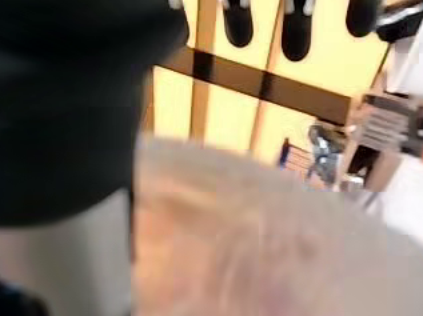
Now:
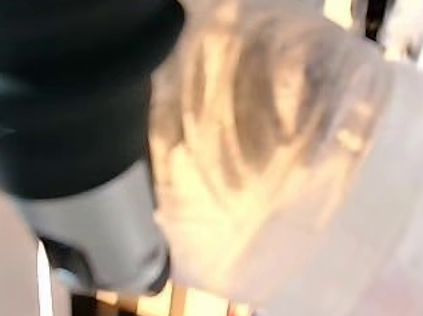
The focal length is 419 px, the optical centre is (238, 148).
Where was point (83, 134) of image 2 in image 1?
on the gripper
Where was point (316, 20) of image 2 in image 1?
moved
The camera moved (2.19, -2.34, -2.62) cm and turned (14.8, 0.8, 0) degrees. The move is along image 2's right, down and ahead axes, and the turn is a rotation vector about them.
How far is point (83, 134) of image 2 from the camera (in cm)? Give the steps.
Same point in image 1: it moves with the camera, so can't triangulate
Estimated depth ≈ 6.3 cm
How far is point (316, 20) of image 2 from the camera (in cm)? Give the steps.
Same point in image 1: it moved, so can't triangulate
Estimated depth ≈ 10.5 cm
